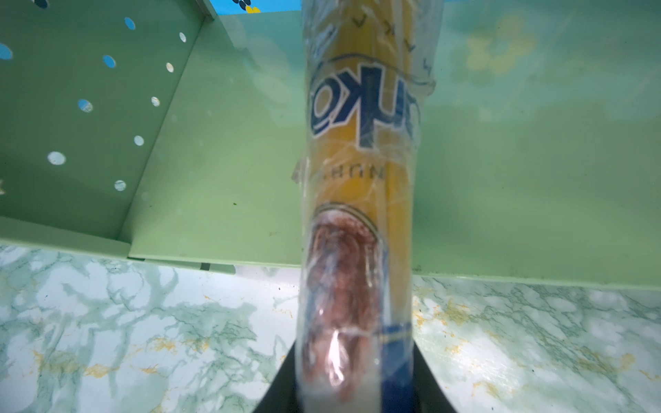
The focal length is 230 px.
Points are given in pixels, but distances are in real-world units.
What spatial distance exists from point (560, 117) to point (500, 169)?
55 millimetres

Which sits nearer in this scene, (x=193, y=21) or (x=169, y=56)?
(x=169, y=56)

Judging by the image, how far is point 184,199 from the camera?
159 millimetres

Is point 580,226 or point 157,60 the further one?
point 157,60

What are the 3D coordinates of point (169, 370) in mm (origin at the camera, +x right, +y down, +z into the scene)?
(-168, 152, 223)

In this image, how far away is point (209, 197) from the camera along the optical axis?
0.514 feet

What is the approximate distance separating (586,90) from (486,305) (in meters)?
0.18

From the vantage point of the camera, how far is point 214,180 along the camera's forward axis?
0.525ft

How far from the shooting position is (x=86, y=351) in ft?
0.77

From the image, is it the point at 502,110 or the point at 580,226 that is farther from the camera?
the point at 502,110

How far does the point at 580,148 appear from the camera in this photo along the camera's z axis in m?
0.14

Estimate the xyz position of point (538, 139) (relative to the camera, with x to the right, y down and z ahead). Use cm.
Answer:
(11.8, -3.6, 14.0)

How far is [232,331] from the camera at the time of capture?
23.0 centimetres

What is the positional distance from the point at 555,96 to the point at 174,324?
0.37 m

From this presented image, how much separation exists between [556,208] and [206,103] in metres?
0.25

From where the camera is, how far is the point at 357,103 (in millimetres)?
64

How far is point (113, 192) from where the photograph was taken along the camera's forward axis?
0.15 m
